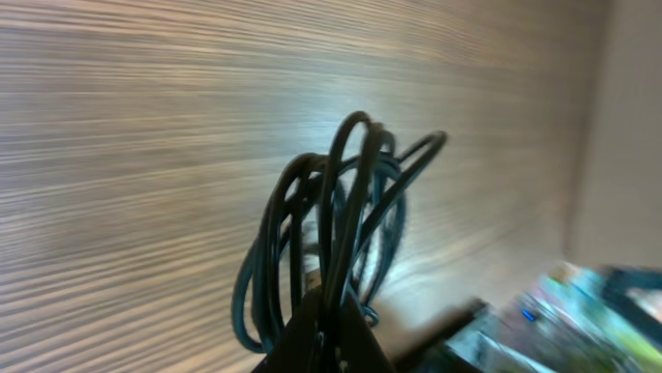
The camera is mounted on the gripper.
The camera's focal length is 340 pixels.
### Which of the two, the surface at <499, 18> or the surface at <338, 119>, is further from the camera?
The surface at <499, 18>

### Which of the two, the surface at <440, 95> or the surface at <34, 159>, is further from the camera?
The surface at <440, 95>

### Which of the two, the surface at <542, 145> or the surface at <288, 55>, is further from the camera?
The surface at <542, 145>

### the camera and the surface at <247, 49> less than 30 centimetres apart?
Yes

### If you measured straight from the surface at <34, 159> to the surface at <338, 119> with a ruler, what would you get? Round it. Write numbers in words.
Twenty centimetres

